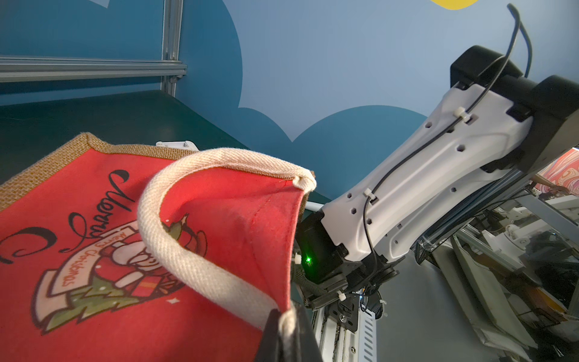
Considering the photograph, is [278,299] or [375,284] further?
[375,284]

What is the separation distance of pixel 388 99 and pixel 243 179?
49.8 cm

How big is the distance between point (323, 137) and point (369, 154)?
13.9 centimetres

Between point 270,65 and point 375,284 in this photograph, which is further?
point 270,65

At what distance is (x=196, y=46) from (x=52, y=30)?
29.5 cm

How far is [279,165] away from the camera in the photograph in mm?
161

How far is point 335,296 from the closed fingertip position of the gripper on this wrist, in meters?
0.150

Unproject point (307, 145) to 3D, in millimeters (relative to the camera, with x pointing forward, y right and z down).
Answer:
(622, 67, -142)

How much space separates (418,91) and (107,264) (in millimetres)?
625

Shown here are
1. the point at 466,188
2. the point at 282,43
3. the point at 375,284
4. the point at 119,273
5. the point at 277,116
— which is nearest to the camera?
the point at 119,273

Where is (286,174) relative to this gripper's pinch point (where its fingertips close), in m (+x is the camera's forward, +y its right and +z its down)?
(0.066, 0.000, -0.066)

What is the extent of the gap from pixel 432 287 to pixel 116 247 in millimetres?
742

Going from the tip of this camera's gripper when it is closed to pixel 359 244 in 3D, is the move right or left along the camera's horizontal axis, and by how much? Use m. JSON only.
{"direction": "right", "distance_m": 0.077}

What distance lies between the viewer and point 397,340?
41.7cm

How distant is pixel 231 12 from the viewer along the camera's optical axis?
532mm

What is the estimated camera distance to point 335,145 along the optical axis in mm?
597

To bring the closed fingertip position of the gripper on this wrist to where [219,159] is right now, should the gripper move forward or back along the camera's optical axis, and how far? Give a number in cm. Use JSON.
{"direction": "forward", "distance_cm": 6.1}

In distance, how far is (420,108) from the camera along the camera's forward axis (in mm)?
493

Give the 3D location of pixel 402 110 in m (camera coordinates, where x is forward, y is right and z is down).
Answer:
(0.506, 0.292, -0.199)

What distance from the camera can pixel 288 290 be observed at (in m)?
0.094

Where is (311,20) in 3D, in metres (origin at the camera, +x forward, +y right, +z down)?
(0.488, 0.061, -0.395)

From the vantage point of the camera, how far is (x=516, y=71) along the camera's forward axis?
191mm

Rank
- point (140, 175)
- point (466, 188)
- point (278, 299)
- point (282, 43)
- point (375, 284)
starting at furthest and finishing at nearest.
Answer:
point (282, 43) > point (375, 284) > point (466, 188) > point (140, 175) > point (278, 299)

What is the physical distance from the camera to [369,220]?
226mm

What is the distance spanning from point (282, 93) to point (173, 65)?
0.338 meters

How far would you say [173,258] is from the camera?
0.373ft

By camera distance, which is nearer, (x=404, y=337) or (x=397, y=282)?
(x=404, y=337)
